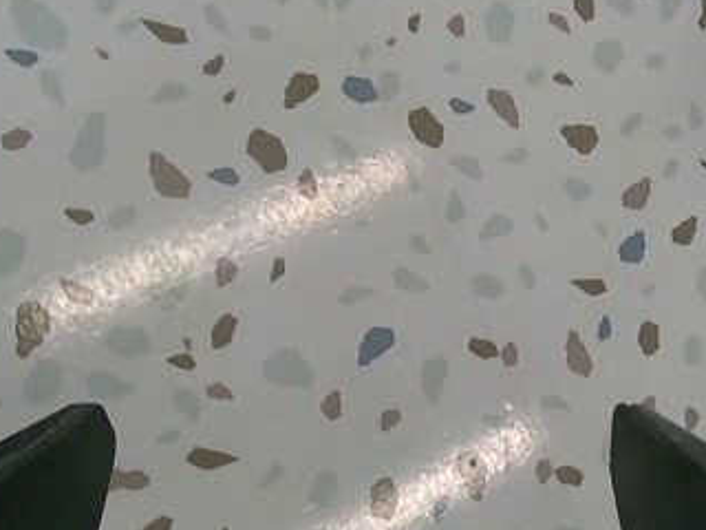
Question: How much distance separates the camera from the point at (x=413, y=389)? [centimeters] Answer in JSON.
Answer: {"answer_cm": 34.8}

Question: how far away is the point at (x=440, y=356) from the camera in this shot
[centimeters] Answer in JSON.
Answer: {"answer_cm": 35.4}

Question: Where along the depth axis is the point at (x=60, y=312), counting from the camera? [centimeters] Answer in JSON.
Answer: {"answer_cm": 31.3}

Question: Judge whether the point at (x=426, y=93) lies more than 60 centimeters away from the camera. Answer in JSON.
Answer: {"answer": false}

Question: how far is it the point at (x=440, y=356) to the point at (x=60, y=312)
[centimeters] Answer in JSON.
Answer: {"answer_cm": 14.8}

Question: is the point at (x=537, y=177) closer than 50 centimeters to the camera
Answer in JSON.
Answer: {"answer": true}

